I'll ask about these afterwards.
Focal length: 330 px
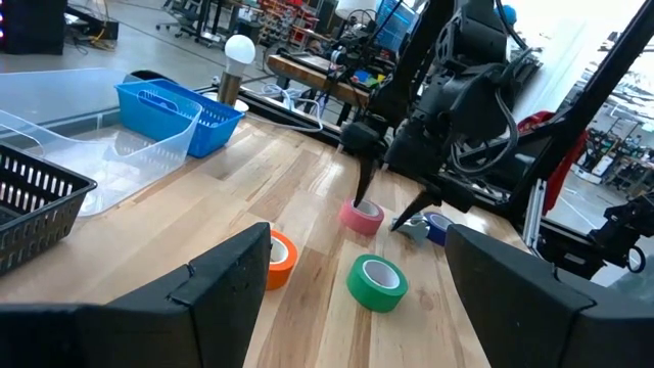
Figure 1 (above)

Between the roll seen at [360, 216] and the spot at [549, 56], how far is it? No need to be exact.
4.6 m
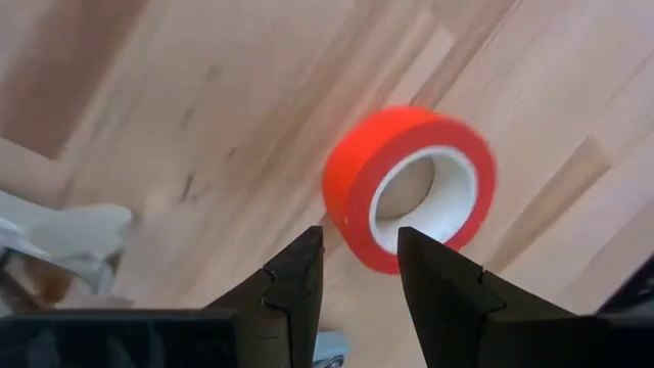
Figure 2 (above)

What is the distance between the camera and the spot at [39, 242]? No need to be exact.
0.1 m
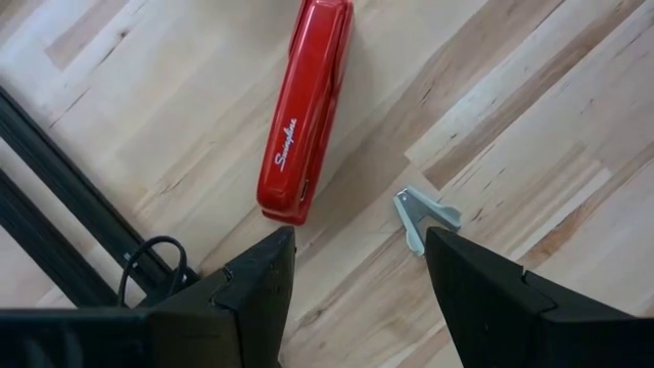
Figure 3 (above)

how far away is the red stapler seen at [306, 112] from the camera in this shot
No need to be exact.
0.2 m
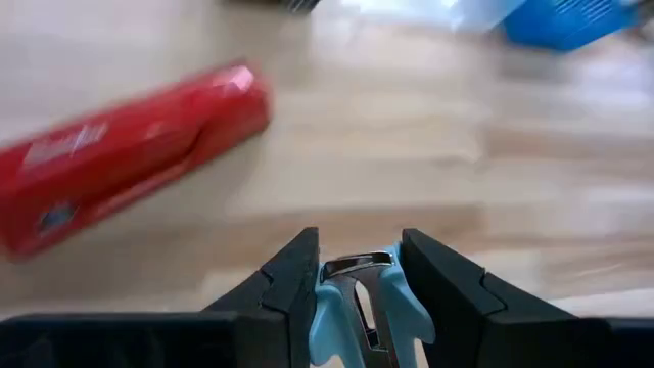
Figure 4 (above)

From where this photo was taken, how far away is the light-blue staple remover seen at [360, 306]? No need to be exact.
0.1 m
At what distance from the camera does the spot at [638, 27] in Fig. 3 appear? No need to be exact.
0.3 m
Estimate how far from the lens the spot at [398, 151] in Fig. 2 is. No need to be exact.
0.1 m
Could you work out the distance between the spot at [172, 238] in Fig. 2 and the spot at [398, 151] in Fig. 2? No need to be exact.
0.1 m
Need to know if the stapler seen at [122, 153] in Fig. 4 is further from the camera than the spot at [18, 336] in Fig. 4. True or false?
True
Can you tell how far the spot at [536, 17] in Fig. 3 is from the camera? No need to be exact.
0.3 m
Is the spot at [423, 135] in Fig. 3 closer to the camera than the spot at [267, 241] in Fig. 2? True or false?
False
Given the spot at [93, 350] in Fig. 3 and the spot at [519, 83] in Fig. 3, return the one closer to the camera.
The spot at [93, 350] in Fig. 3
